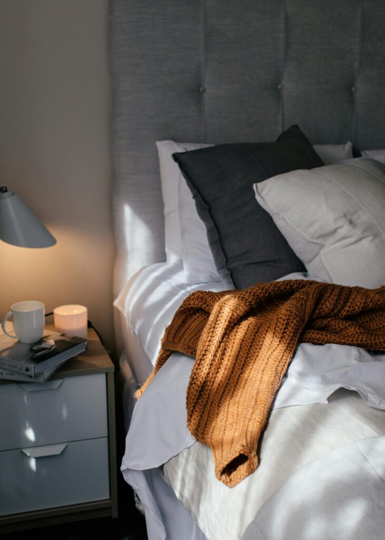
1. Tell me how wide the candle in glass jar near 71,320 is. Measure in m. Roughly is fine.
0.10 m
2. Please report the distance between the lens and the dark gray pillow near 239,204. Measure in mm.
2182 mm
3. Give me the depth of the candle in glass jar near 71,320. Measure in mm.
2367 mm
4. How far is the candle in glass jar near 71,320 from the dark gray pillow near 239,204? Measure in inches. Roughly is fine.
24 in
